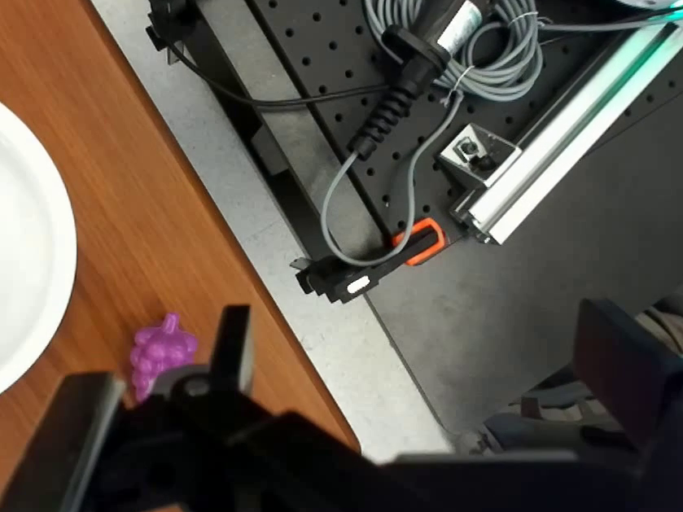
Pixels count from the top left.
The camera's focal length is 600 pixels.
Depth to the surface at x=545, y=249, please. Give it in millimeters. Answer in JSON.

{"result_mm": 541}

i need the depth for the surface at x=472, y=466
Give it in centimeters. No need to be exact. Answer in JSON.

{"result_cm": 10}

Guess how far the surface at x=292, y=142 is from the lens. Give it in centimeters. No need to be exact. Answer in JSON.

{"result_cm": 49}

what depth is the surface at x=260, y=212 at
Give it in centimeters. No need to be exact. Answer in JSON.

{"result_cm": 129}

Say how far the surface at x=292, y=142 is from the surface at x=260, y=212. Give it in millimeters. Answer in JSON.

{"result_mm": 818}

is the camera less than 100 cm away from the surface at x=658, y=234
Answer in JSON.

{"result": true}

